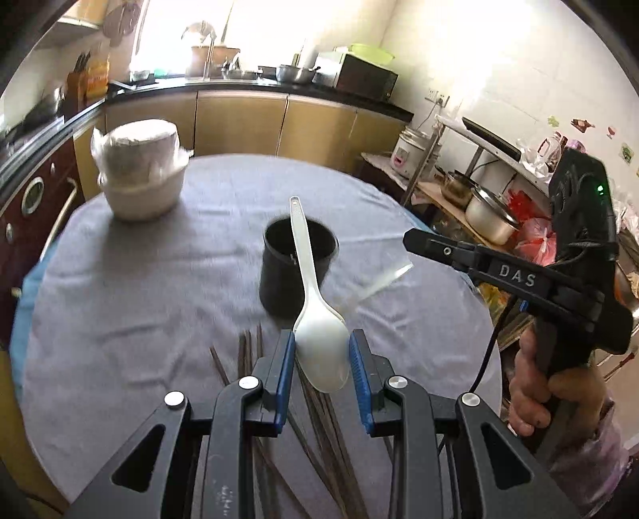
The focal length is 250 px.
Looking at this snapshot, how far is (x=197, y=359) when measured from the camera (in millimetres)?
234

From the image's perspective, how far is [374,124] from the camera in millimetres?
1238

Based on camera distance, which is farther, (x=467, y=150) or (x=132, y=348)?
(x=467, y=150)

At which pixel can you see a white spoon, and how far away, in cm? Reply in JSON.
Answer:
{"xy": [310, 296], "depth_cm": 15.3}

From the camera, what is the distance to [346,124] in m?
1.171

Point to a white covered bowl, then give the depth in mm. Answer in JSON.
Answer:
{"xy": [140, 176], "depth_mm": 277}

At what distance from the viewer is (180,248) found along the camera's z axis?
0.329m

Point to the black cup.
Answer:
[298,272]

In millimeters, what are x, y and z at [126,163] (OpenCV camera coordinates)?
(-291, -167, 256)

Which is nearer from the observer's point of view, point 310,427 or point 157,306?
point 310,427

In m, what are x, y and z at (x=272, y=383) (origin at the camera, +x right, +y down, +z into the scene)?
(-0.017, 0.038, 0.080)

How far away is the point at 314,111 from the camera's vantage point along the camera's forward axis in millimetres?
1039

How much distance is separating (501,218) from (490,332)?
1.551 feet

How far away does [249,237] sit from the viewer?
385 mm

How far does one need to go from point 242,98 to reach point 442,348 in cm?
114.4

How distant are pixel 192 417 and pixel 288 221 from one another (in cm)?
24.0

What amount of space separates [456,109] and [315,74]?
90.0cm

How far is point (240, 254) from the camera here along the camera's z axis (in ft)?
1.161

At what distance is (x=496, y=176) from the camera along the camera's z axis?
946mm
